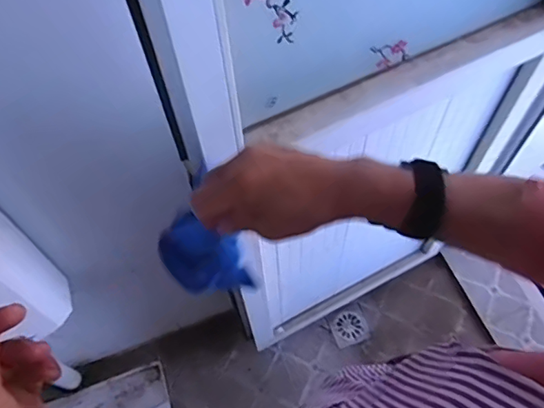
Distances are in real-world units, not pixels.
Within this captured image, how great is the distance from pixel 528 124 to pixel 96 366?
3.948ft

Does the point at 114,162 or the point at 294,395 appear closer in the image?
the point at 114,162

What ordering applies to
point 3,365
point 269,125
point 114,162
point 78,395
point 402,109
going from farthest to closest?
point 78,395 > point 114,162 > point 402,109 > point 269,125 > point 3,365

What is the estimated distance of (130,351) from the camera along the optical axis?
4.634 feet

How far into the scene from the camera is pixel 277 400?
1301mm

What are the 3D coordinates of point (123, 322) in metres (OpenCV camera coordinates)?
(-0.378, 0.299, 1.317)

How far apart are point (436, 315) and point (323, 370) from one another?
338 mm

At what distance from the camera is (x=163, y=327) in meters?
1.345

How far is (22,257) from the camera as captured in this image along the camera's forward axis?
0.748 metres

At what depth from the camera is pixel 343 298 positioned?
51.93 inches

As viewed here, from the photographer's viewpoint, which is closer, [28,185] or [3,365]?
[3,365]

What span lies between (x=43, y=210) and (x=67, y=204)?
39mm

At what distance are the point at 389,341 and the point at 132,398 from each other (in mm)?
680

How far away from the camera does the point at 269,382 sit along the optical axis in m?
1.326

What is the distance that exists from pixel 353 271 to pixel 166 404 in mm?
579

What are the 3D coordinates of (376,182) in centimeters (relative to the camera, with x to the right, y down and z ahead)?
(7.3, -1.5, 34.7)

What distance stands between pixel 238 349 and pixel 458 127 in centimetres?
86.8

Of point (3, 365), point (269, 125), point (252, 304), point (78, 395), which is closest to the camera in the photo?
point (3, 365)

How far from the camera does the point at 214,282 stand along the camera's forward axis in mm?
491

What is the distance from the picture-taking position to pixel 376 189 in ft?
1.141

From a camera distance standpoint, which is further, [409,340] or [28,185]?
[409,340]

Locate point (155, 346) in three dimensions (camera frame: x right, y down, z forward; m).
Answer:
(-0.322, 0.394, 1.437)

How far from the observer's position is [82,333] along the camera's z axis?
4.235 feet
